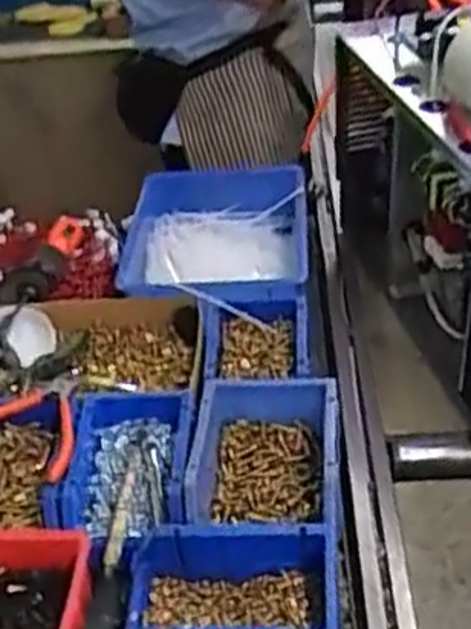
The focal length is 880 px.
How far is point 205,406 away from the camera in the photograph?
793 millimetres

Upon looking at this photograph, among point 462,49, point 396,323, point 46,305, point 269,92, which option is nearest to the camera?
point 462,49

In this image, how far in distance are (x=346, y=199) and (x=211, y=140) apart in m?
0.305

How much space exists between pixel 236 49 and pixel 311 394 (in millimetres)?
689

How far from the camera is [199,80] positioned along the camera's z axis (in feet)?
4.420

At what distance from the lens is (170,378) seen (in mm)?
886

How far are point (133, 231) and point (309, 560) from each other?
54.8cm

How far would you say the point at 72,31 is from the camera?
1.915 meters

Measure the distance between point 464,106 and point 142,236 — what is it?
1.378 feet

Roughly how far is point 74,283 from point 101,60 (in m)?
0.829

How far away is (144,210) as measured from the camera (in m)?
1.167

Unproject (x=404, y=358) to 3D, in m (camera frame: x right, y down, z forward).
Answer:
(0.210, 0.056, 1.100)

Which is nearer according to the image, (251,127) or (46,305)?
(46,305)

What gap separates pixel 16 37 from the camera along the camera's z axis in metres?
1.885

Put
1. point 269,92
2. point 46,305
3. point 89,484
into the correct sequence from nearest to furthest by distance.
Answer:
point 89,484
point 46,305
point 269,92

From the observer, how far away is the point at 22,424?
2.649 ft

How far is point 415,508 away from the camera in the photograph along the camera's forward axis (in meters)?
0.813

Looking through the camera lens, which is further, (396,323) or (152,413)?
(396,323)

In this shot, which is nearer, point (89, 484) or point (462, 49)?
point (89, 484)

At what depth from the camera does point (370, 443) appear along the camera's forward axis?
86.9cm

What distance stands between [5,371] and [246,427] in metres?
0.257

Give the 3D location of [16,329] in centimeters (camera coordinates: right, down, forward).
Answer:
(-23.0, 1.7, 93.5)

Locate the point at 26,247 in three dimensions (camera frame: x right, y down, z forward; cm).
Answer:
(-27.1, -8.5, 117.1)
